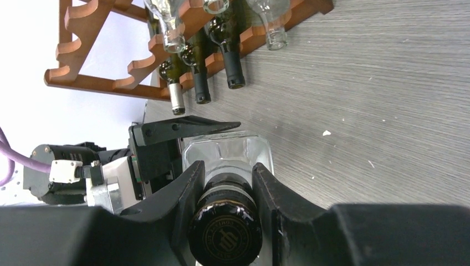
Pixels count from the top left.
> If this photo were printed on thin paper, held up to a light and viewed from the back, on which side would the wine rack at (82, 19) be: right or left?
right
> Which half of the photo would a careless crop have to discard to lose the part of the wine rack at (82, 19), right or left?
left
